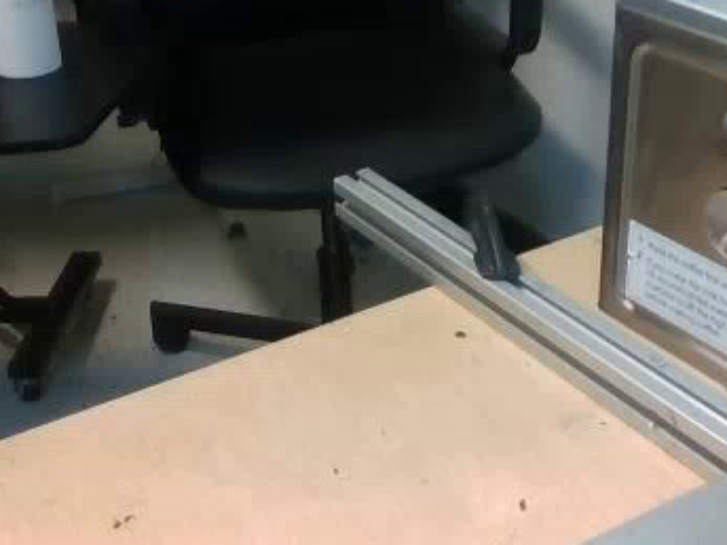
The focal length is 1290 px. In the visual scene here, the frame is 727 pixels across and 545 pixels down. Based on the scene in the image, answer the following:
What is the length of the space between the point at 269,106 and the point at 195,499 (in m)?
1.039

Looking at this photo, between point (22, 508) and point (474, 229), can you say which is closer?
point (22, 508)

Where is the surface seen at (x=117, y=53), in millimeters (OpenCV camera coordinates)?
(-269, -239, 1406)

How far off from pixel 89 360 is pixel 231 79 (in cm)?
58.6

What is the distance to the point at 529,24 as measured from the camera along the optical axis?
1.674 metres

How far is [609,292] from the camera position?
0.374 m

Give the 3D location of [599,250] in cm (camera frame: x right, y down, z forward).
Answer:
(15.6, -1.5, 85.8)

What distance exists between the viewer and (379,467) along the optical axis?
2.210 feet

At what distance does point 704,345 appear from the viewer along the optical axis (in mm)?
345

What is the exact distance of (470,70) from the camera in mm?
1719

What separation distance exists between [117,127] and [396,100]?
4.429ft

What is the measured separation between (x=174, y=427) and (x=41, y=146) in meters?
0.588

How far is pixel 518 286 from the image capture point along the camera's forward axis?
770 mm

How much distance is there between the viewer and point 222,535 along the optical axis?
633 millimetres

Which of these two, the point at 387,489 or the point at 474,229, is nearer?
the point at 387,489

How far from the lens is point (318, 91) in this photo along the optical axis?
5.501ft

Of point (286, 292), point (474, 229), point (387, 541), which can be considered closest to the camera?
point (387, 541)

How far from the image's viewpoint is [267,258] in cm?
231.5

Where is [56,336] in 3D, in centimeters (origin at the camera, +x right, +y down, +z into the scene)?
(-48.4, 10.2, 202.7)

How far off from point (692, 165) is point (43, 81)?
1.109 meters

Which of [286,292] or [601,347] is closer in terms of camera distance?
[601,347]

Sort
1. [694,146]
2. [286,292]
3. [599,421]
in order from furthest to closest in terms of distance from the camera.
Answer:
[286,292], [599,421], [694,146]

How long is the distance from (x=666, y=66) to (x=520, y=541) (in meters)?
0.346
